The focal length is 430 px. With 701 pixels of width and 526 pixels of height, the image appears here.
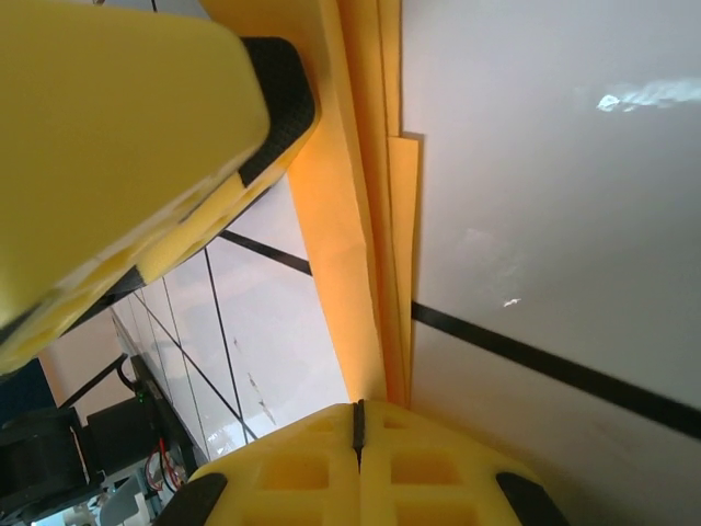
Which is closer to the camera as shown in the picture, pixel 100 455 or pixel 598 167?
pixel 598 167

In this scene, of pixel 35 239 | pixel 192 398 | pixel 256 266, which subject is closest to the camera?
pixel 35 239

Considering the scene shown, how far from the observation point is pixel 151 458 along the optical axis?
16.67 inches

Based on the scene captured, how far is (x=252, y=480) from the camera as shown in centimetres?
6.2

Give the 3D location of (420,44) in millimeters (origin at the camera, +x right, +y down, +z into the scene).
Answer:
(11, -34, 66)

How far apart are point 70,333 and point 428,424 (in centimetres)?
73.0

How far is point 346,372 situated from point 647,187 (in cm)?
7.8

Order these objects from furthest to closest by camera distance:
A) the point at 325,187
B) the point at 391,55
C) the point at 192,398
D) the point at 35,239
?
the point at 192,398 > the point at 325,187 > the point at 391,55 > the point at 35,239

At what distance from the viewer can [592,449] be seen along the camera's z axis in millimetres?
61

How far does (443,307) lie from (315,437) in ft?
0.104

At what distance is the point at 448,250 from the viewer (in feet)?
0.238

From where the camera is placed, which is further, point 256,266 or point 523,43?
point 256,266

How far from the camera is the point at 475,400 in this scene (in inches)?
3.04

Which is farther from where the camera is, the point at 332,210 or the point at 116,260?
the point at 332,210

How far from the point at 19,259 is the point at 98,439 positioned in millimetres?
447

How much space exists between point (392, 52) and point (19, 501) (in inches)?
17.47

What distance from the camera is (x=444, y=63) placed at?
2.48 inches

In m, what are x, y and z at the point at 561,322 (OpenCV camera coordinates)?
(0.029, 0.008, 0.060)

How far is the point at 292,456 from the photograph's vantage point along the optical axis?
0.069 metres

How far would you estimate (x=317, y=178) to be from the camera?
9.3 cm

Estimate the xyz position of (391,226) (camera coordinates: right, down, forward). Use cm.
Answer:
(0.8, -0.8, 8.1)

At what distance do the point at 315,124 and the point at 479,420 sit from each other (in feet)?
0.208

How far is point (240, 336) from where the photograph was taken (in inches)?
6.94
